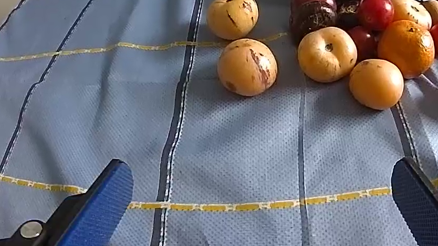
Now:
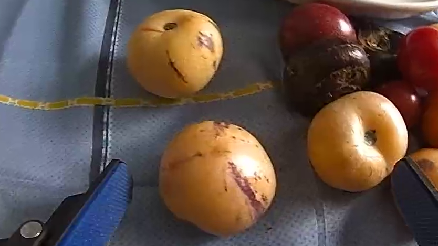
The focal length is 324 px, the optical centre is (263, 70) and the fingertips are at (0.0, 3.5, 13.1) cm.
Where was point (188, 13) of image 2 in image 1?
out of view
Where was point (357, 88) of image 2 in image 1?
[326, 26]
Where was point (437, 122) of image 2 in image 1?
[382, 47]
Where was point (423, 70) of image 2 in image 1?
[370, 17]
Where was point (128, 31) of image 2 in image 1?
[207, 9]
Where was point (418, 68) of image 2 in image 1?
[367, 17]
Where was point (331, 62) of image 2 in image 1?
[308, 11]
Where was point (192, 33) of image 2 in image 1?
[240, 2]
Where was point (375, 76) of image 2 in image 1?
[345, 25]
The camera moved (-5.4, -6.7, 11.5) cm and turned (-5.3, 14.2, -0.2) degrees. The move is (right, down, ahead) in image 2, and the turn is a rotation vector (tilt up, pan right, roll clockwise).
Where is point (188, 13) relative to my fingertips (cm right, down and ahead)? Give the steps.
Same point in image 1: out of view, so can't triangulate
Depth ~ 14.9 cm
Right of the camera ~ -3.6 cm
Down from the camera ~ -2.7 cm
Offset = (right, down, depth) - fingertips = (-3.6, -2.7, 14.9) - (0.0, 3.5, 13.1) = (-3.6, -6.2, 1.8) cm
If I closed now, would that point be between the fingertips? no
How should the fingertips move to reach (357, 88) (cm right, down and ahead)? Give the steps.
Same point in image 1: (326, 26)
Lens distortion: small
Corrected for the turn = (326, 26) rotated by (5.3, -14.2, 0.2) degrees = (245, -4)
Parallax in x = 245 - 357 = -112 px
Pixels from centre = 245 - 263 = -18 px
Depth = (focal length * move right - pixels from centre * move ahead) / parallax = (324 * (-5.4) - (-18) * 11.5) / (-112) = (-1749.6 - (-207)) / (-112) = -1542.6 / (-112) = 13.8 cm
Right of the camera = (x - centre x) * depth / focal length = (357 - 263) * 13.8 / 324 = 4.0 cm
Down from the camera = (y - centre y) * depth / focal length = (88 - 70) * 13.8 / 324 = 0.8 cm
Offset = (right, down, depth) - fingertips = (4.0, 0.8, 13.8) - (0.0, 3.5, 13.1) = (4.0, -2.7, 0.7) cm
If I closed now, would that point be between the fingertips? no
